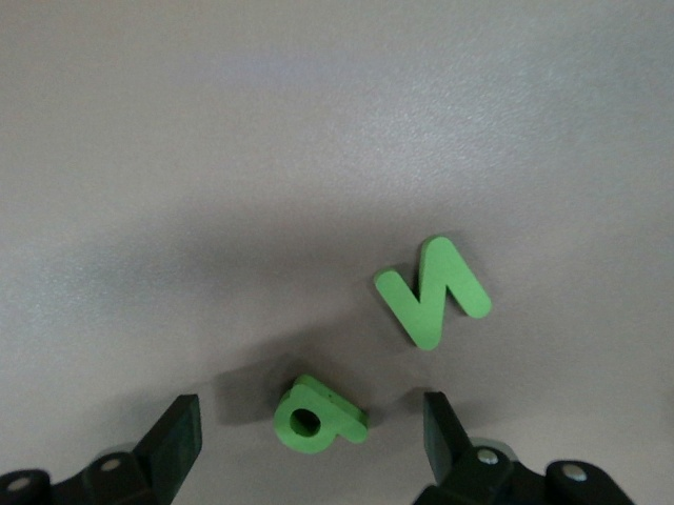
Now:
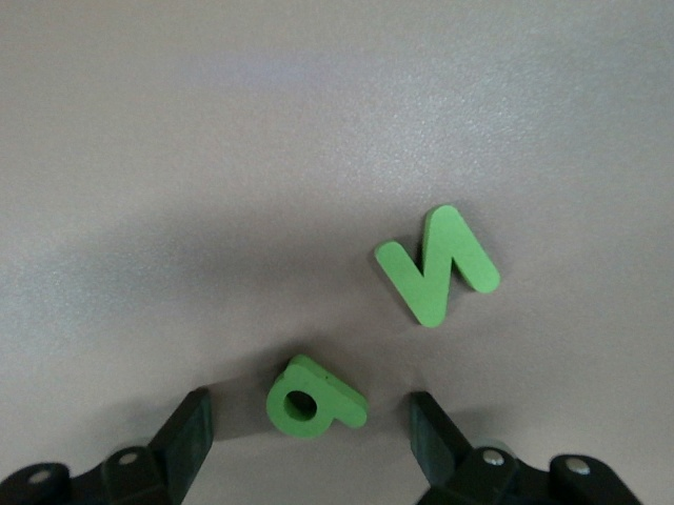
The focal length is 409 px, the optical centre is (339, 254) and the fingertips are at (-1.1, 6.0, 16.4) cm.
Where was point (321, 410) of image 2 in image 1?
[325, 426]
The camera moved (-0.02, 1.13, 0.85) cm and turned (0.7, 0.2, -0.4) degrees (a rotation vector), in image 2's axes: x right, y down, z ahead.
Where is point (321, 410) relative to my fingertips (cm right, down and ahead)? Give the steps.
Match in image 1: (325, 426)
Lens distortion: small
With the camera's turn undone = (325, 426) rotated by (-0.7, -0.2, 0.4) degrees = (322, 432)
Disparity in y = 432 - 410 = 22 px
Pixels from centre = 432 - 254 = 178 px
Depth = (focal length × move down - pixels from centre × move ahead) / disparity = (409 × 1.13 - 178 × 0.85) / 22 = (462.17 - 151.3) / 22 = 310.87 / 22 = 14.1 cm
Right of the camera = (x - centre x) × depth / focal length = (321 - 339) × 14.1 / 409 = -0.6 cm
Down from the camera = (y - centre y) × depth / focal length = (410 - 254) × 14.1 / 409 = 5.4 cm
Offset = (right, down, depth) - fingertips = (-0.6, 5.4, 14.1) - (-1.1, 6.0, 16.4) = (0.5, -0.6, -2.3) cm
Is that point where the fingertips would close? yes
